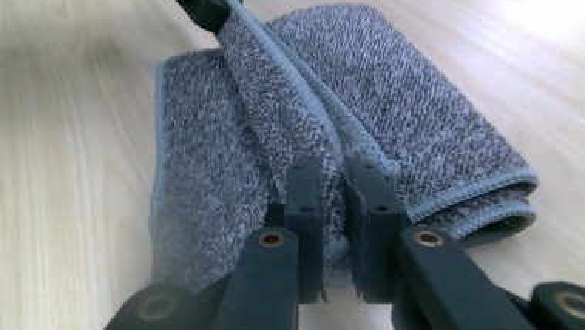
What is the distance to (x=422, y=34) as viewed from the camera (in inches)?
8.41

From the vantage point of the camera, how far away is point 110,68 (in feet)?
0.80

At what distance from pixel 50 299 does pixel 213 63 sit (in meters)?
0.14

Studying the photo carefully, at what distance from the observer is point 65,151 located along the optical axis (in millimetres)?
199

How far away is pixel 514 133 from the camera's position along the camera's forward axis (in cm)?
15.8

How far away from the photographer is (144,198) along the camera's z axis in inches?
6.64

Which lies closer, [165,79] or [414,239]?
[414,239]

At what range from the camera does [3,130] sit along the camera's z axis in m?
0.22

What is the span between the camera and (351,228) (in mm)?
89

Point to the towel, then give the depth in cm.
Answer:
[415,104], 13.7 cm

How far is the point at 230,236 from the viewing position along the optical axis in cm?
12.6

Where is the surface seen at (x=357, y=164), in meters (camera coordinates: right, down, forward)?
(0.018, 0.000, 0.093)

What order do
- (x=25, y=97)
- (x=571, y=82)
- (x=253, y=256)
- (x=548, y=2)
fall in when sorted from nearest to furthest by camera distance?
1. (x=253, y=256)
2. (x=571, y=82)
3. (x=548, y=2)
4. (x=25, y=97)

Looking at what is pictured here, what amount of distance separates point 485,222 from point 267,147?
0.08m

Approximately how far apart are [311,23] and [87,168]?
14.7 cm

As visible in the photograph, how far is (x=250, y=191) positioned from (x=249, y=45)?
70 mm

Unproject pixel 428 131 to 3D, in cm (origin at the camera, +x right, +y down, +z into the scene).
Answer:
(5.1, -1.2, 12.3)

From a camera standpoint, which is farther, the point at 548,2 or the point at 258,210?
the point at 548,2
